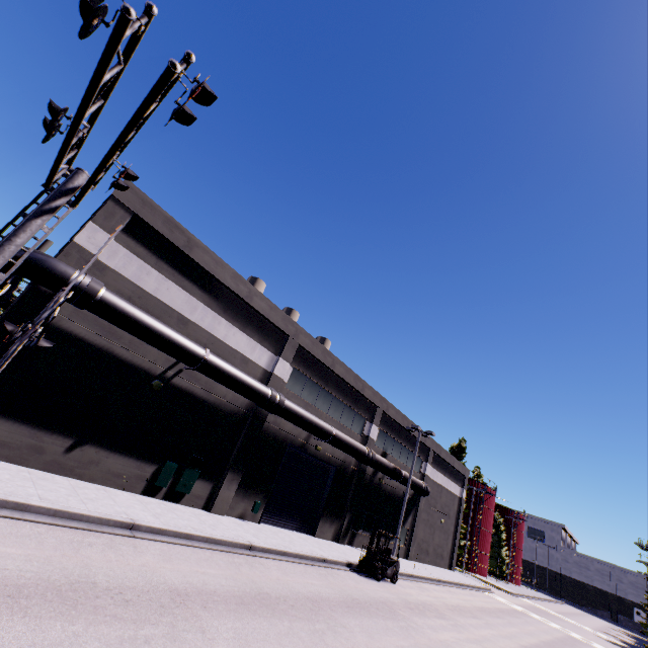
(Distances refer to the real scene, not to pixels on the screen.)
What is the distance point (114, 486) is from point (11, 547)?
7050 mm

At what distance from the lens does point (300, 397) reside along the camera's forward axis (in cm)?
2053

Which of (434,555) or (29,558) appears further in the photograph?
(434,555)

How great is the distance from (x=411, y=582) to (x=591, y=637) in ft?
80.6

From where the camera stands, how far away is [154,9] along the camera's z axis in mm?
5465

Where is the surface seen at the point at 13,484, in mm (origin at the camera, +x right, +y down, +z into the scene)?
(-8725, 4512, 9109)

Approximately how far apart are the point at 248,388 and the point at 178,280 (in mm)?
6112

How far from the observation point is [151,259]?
566 inches

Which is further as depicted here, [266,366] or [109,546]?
[266,366]

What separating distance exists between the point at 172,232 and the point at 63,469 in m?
10.3

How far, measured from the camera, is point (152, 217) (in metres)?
14.2

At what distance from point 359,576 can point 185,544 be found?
10228 mm

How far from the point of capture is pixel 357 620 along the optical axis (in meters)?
10.3

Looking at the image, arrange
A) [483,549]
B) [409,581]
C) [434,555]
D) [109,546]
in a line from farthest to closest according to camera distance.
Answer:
[483,549] > [434,555] > [409,581] > [109,546]

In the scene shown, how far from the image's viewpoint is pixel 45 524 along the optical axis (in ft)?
26.6

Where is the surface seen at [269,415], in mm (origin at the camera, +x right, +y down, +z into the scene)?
(-3132, 5298, 18734)

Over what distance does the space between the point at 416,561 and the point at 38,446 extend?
32.2m

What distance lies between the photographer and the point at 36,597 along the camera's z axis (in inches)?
212

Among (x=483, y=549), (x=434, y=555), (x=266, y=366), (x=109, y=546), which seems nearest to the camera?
(x=109, y=546)

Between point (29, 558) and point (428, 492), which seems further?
point (428, 492)

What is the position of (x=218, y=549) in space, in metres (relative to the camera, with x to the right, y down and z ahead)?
(-3.75, 7.99, 11.48)

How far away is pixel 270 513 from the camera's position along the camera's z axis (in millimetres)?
18812

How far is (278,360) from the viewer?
19094 mm
